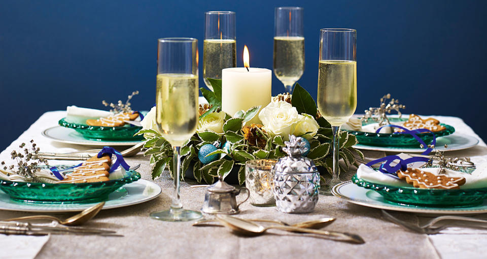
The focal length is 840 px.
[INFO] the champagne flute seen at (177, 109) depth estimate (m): 1.09
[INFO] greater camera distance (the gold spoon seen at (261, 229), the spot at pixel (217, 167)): spot at pixel (217, 167)
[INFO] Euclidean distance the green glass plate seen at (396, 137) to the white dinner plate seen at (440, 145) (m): 0.10
